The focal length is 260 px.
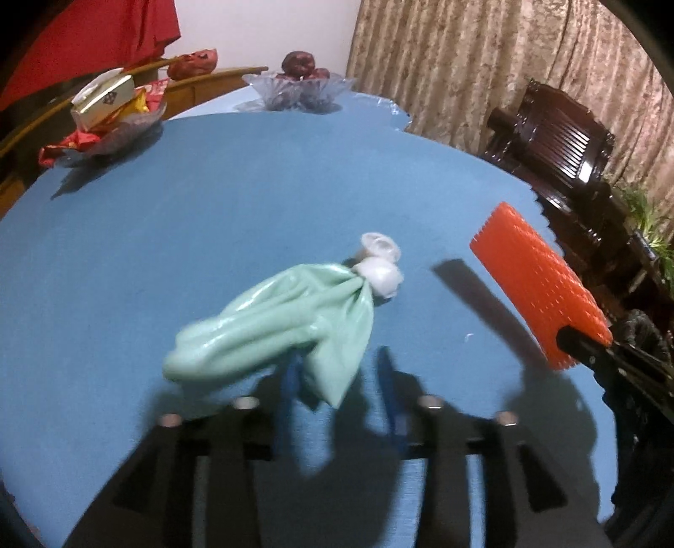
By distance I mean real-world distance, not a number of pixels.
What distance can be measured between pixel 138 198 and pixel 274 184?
0.172 m

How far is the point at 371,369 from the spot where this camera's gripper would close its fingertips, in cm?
2.9

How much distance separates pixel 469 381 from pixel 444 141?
2.170 metres

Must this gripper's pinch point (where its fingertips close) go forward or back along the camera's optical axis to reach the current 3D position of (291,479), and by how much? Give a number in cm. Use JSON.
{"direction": "back", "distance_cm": 2.9}

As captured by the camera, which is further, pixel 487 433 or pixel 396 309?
pixel 396 309

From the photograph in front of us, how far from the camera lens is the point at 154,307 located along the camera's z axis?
14.9cm

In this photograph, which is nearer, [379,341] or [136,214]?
[379,341]

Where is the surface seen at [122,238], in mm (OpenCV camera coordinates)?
(-211, -48, 186)

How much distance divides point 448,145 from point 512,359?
2.150 m

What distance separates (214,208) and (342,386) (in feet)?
0.669

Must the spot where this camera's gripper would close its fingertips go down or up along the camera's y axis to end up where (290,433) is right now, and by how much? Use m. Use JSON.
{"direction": "down", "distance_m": 0.041}

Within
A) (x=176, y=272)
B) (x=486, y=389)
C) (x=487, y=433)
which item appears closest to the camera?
(x=487, y=433)

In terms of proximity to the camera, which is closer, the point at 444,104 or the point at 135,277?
the point at 135,277

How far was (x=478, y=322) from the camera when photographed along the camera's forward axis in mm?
177

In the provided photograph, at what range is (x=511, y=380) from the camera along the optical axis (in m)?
0.148

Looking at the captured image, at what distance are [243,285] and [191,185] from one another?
0.172 m

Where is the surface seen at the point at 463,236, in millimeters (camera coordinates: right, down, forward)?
(131, -52, 243)

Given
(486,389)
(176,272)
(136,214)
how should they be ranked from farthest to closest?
(136,214)
(176,272)
(486,389)

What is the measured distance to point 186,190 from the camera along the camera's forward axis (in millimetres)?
240

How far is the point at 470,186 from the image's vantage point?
327 mm

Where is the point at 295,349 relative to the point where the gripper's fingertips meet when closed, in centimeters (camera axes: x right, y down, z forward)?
(-1.9, -0.5, -1.1)

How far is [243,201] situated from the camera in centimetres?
23.3

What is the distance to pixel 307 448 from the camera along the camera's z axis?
113 millimetres

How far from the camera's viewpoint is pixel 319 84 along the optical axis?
0.410 meters

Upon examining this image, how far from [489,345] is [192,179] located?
346mm

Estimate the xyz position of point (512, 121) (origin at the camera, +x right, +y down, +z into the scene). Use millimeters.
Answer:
(801, -756, 790)

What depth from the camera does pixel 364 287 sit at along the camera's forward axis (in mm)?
148
